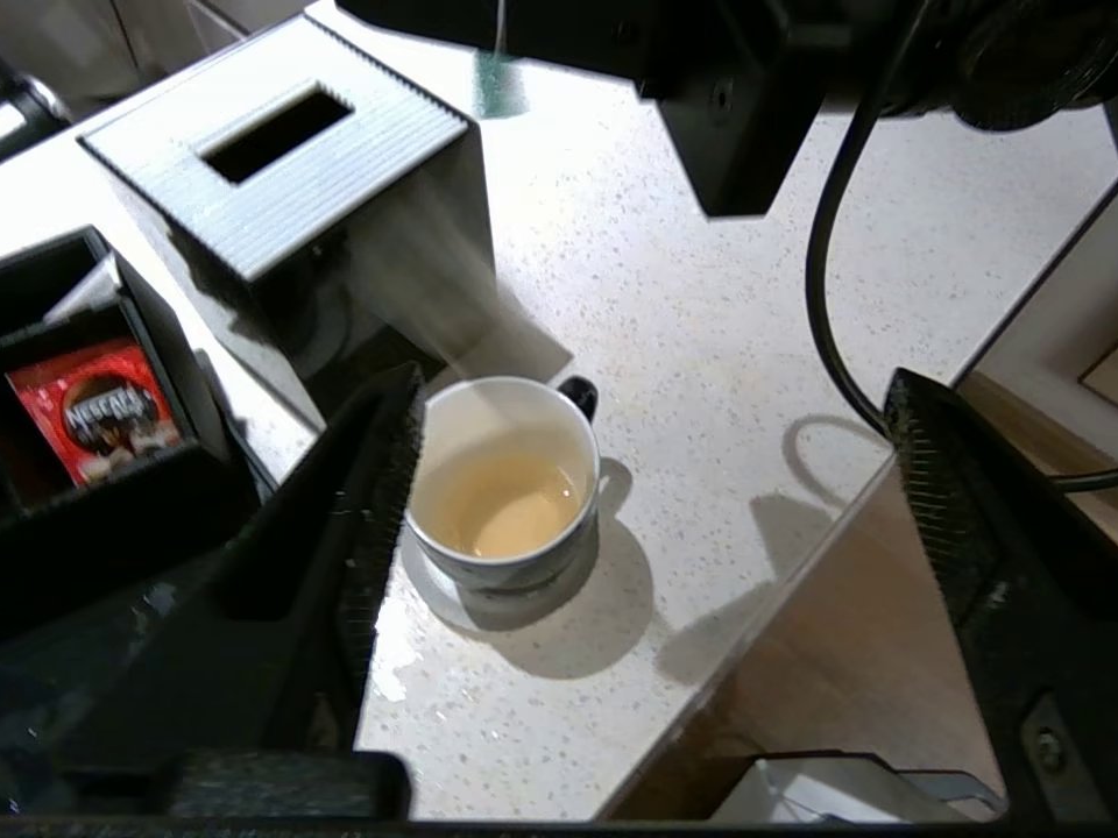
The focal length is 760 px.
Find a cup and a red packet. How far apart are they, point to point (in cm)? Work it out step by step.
Cup: at (507, 428), depth ≈ 36.2 cm
Red packet: at (87, 391), depth ≈ 37.2 cm
Difference across the image ≈ 21.1 cm
Depth difference = 37.2 - 36.2 = 1.0 cm
Total distance = √(difference across the image² + depth difference²) = √(21.1² + 1.0²) = 21.1 cm
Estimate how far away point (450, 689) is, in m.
0.379
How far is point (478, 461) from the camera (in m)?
0.365
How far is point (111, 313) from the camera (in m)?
0.364
